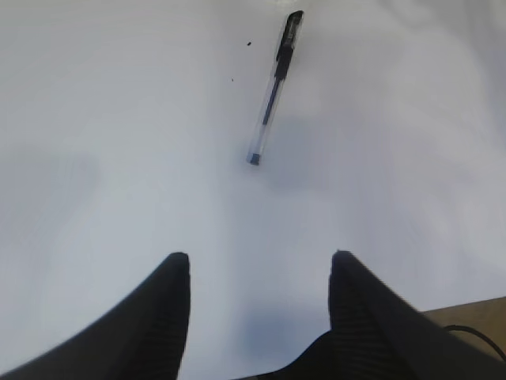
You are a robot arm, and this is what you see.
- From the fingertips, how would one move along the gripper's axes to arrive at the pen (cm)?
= 2.7 to the right, 5.7 up, 27.2 forward
